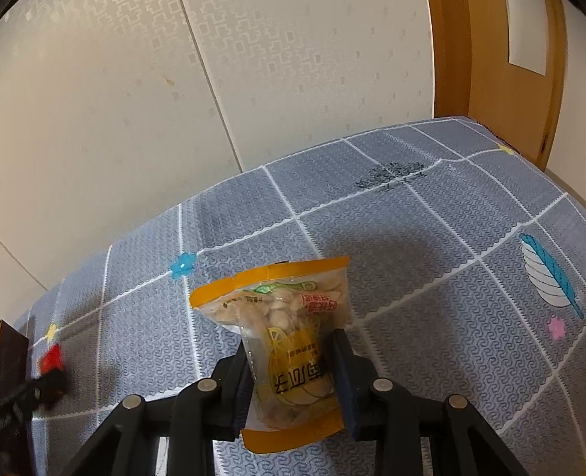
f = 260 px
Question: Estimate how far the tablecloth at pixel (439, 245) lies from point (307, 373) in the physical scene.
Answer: 0.137 m.

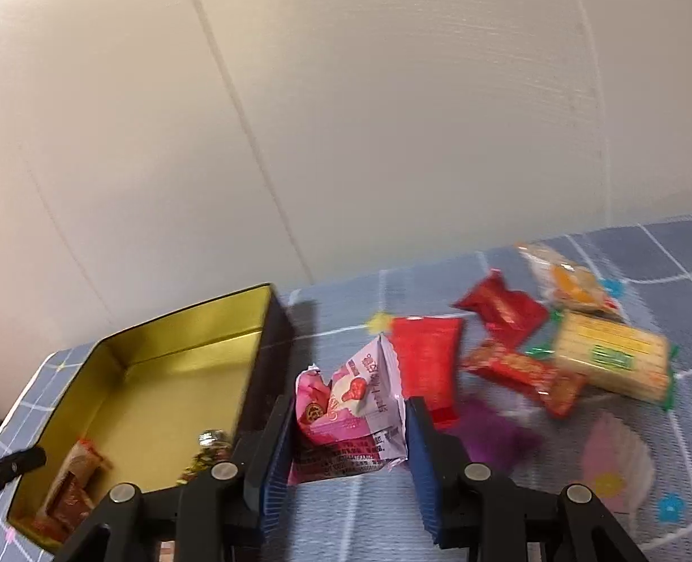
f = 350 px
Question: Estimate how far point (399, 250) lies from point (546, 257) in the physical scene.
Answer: 0.202 m.

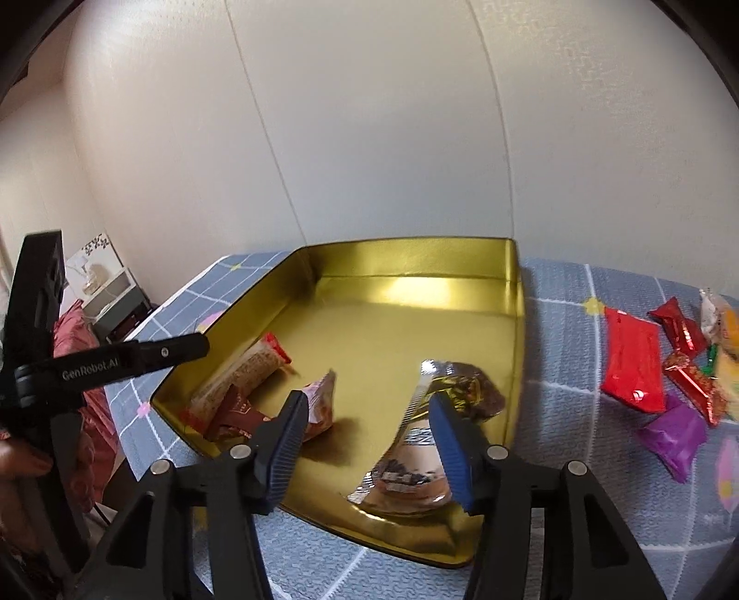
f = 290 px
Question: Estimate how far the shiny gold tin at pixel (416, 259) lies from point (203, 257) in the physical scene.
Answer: 0.842 m.

